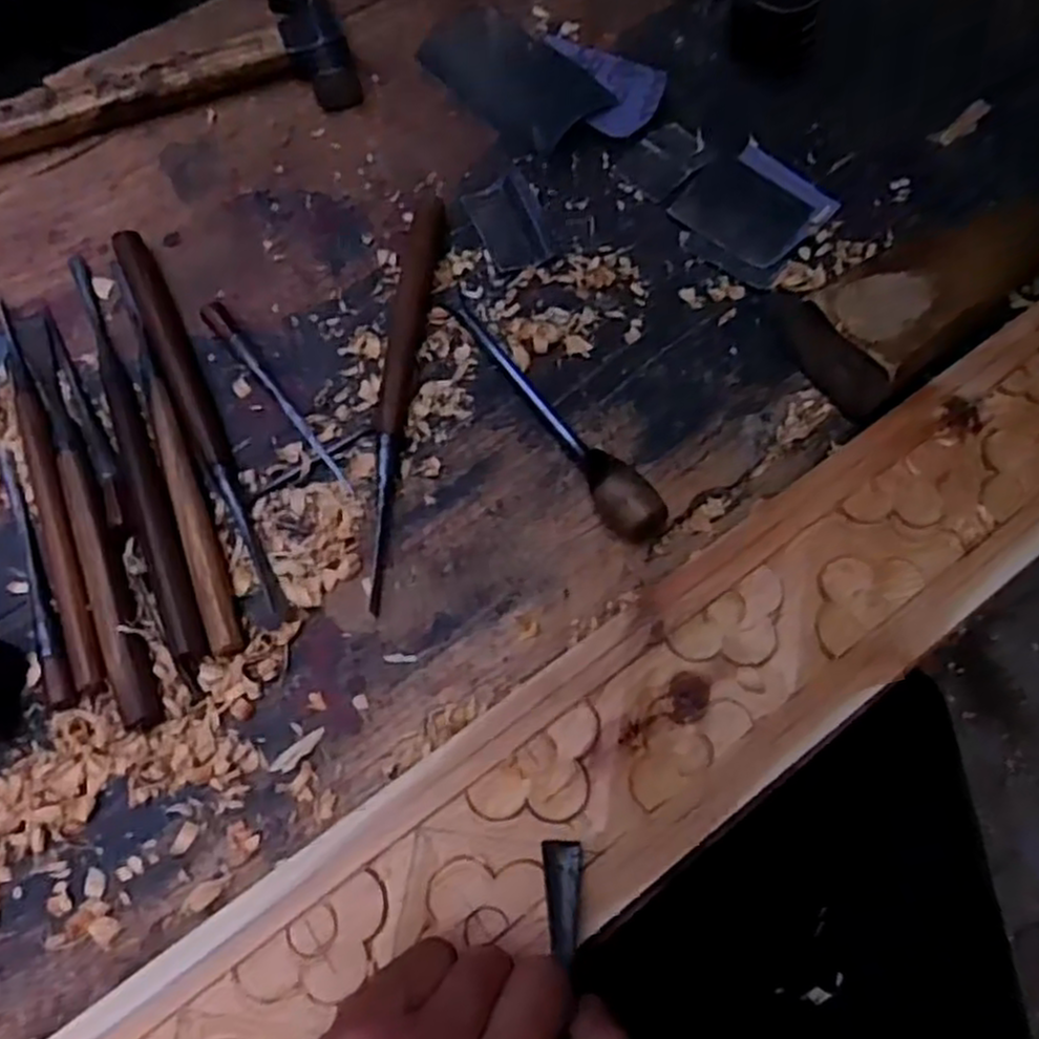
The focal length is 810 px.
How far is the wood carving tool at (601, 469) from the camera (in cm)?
42.5
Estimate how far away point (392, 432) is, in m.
0.43
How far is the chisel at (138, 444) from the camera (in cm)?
42.0
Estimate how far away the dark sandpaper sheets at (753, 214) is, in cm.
49.1
